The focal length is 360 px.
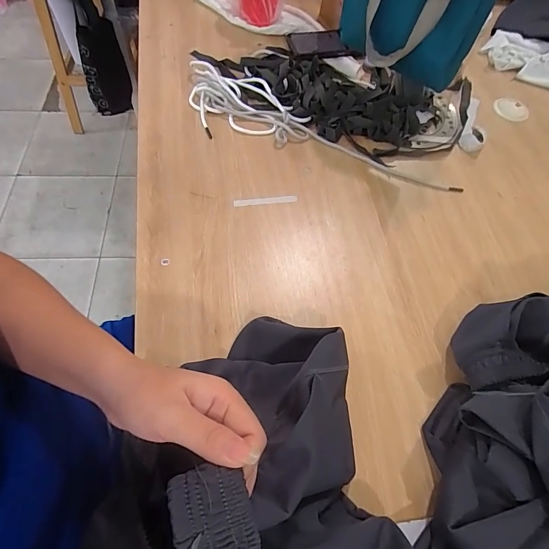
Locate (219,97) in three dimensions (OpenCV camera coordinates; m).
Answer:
(-0.097, -0.314, 0.639)

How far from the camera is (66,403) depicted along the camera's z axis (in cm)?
34.4

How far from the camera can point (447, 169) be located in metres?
0.609

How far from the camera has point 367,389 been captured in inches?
16.96

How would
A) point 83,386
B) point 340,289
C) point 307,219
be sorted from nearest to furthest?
point 83,386 → point 340,289 → point 307,219

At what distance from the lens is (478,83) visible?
730 millimetres

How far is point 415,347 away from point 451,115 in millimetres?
466

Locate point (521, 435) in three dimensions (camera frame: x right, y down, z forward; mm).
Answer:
(234, 152, 341)

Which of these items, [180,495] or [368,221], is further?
[368,221]

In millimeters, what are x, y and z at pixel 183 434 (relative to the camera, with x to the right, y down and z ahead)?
(-55, 96, 216)

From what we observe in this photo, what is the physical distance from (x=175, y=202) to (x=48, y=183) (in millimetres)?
1252

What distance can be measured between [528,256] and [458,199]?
13.0cm

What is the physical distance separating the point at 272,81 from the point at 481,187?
400 millimetres

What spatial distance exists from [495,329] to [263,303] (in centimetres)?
27.6

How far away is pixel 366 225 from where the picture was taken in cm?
54.3

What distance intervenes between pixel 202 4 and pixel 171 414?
906 millimetres

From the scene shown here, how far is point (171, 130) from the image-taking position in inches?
24.51

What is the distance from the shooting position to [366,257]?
51.8cm

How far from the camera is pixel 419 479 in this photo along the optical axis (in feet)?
1.271

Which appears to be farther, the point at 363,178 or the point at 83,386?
the point at 363,178

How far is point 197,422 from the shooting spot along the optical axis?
0.723ft

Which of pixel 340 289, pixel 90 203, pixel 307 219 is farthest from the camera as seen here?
pixel 90 203
